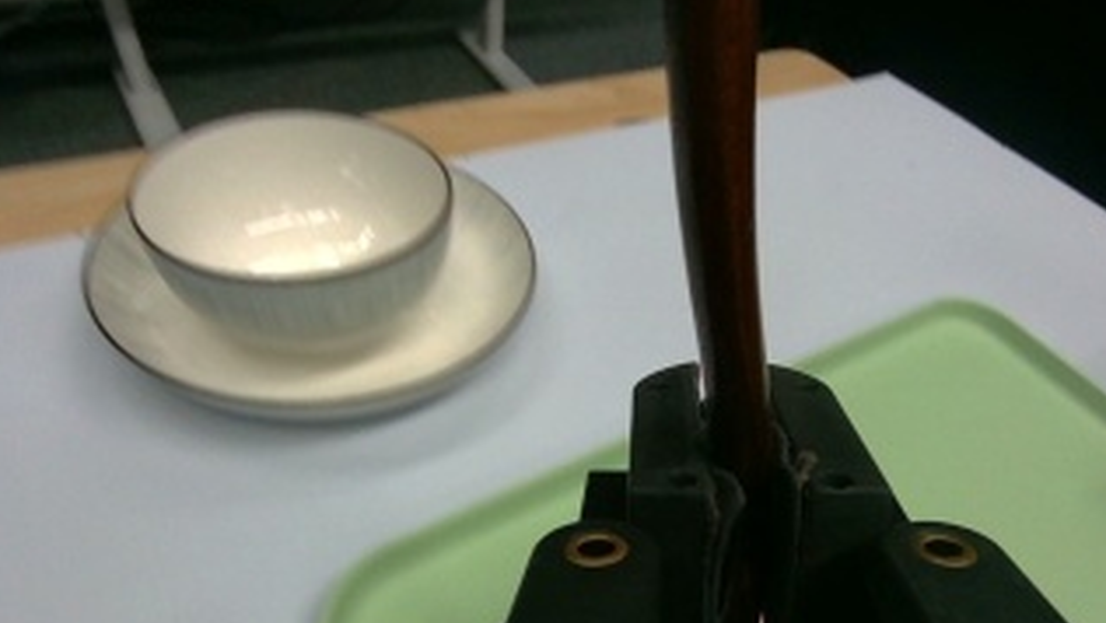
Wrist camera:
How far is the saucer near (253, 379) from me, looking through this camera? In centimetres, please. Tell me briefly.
The depth is 28.7 cm.
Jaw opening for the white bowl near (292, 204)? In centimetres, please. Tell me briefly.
I'd put it at 10.6 cm.
